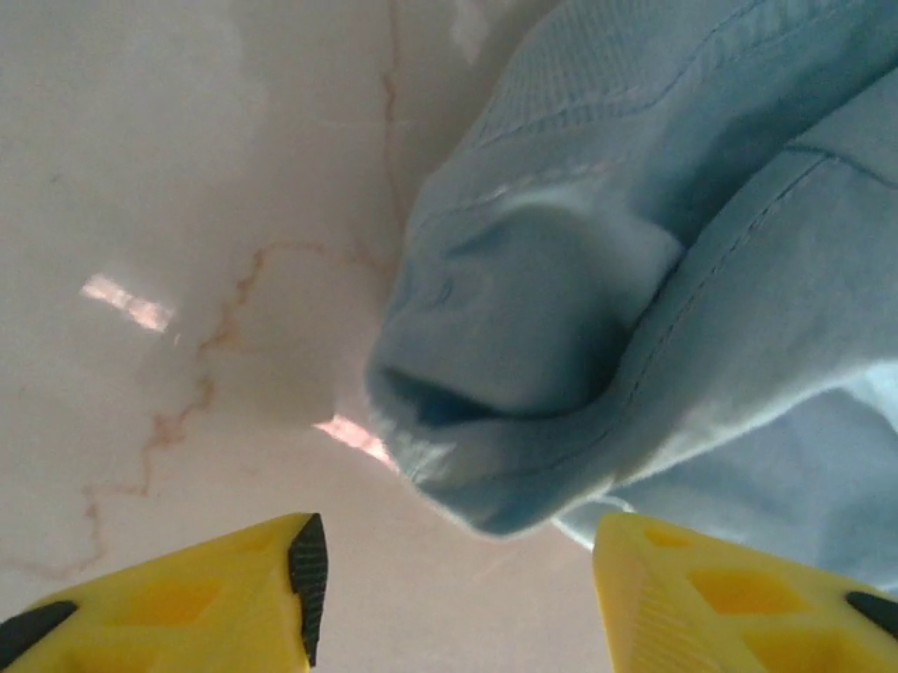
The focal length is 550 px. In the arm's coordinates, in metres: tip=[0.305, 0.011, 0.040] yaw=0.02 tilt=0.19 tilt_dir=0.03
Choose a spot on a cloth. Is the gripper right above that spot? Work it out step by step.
Cloth: pixel (653, 244)
Spot straight below the gripper: (457, 537)
Error right in the image ≈ 0.038 m
Error up in the image ≈ 0.044 m
Image right, in the arm's axes = (cos(yaw), sin(yaw)) = (cos(0.02), sin(0.02)) = (1.000, 0.020)
Image up, in the arm's axes = (-sin(yaw), cos(yaw)) = (-0.020, 1.000)
Move = error right * image right + error up * image up = 0.038 * (1.000, 0.020) + 0.044 * (-0.020, 1.000) = (0.037, 0.045) m
New position = tip + move = (0.305, 0.011) + (0.037, 0.045) = (0.342, 0.056) m
Distance to move = sqrt(0.037^2 + 0.045^2) = 0.058 m
Lined up (within 0.02 m)? 0.058 >= 0.02, so no
